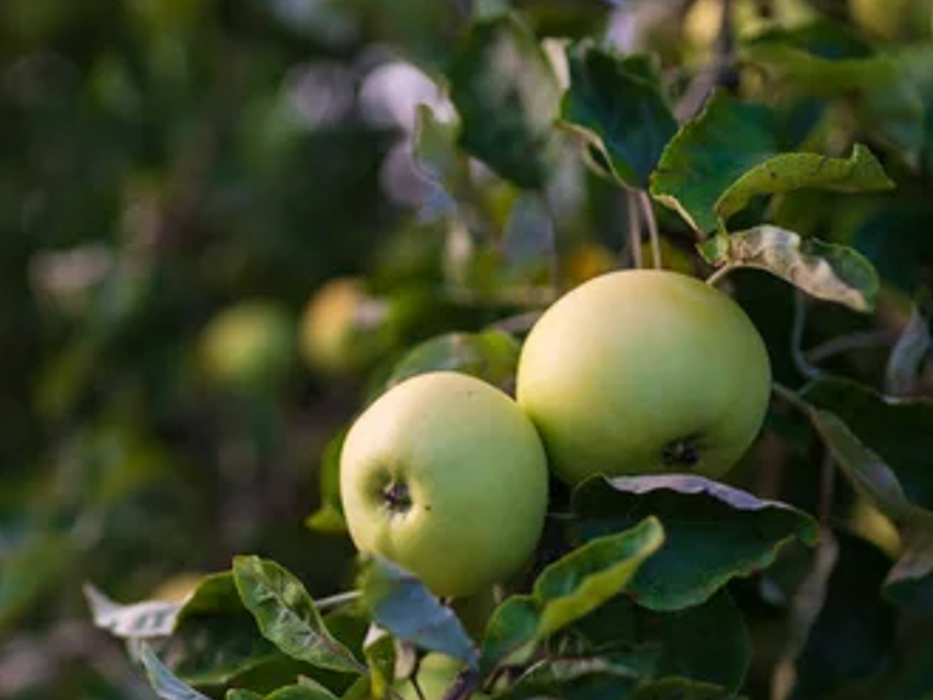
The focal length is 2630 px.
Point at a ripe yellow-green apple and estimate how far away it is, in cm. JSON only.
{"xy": [645, 378], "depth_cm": 72.2}
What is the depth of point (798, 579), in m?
0.854
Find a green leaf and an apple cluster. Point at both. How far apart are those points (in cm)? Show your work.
Green leaf: pixel (911, 483), depth ≈ 81.4 cm
Apple cluster: pixel (557, 423), depth ≈ 73.7 cm
Offset across the image ≈ 11.9 cm
Depth offset = 81.4 − 73.7 = 7.7 cm
Straight-line distance = √(offset across the image² + depth offset²) = √(11.9² + 7.7²) = 14.2 cm
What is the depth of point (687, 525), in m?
0.731
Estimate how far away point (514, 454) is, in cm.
72.4
